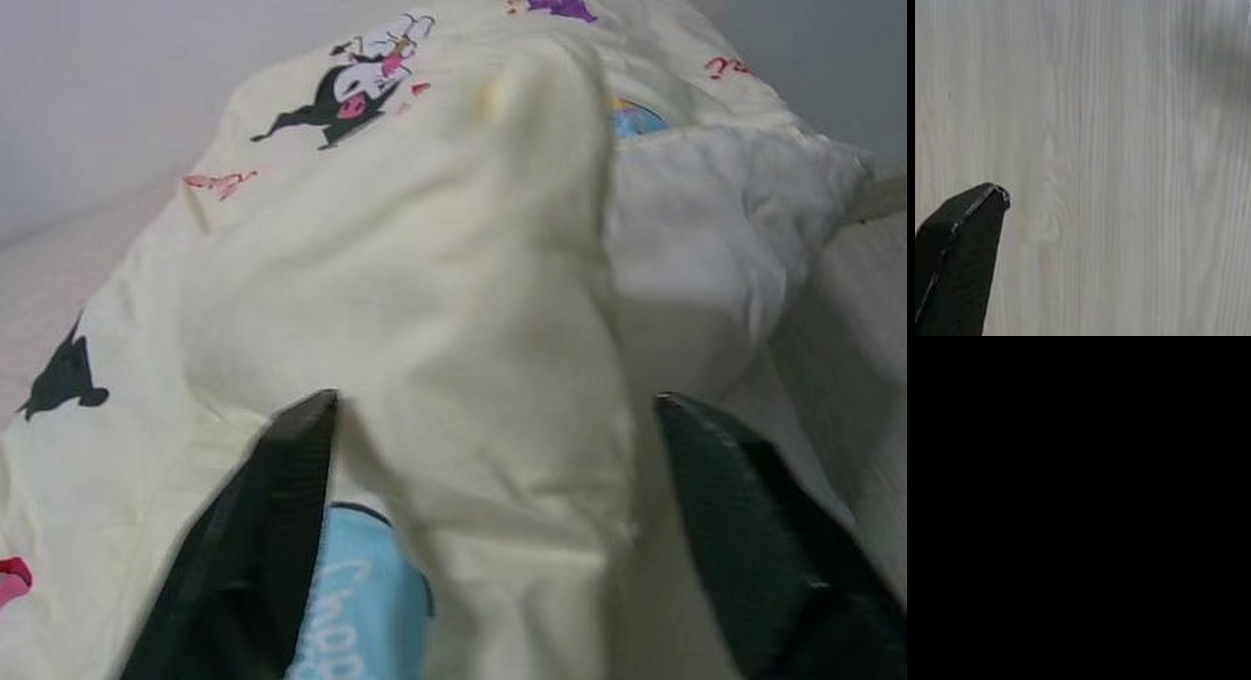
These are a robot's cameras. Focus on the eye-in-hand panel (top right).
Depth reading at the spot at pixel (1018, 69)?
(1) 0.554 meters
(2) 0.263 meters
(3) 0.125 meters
1
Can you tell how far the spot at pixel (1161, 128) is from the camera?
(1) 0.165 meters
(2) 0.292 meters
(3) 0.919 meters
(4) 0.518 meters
4
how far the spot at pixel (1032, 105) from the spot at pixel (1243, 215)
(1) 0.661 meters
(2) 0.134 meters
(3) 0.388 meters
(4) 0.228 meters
4
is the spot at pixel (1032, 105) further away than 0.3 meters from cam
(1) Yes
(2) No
1
